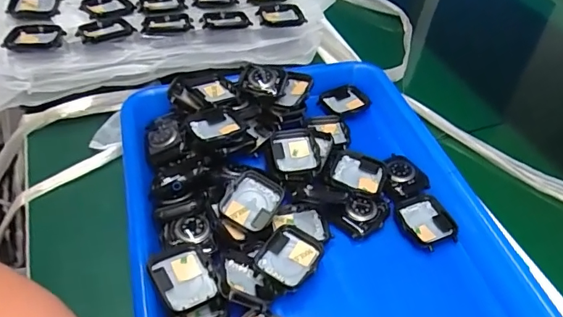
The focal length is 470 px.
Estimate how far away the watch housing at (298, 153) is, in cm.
38.1
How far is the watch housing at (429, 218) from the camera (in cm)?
36.1
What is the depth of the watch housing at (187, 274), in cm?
29.6
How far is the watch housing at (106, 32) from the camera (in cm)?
44.7
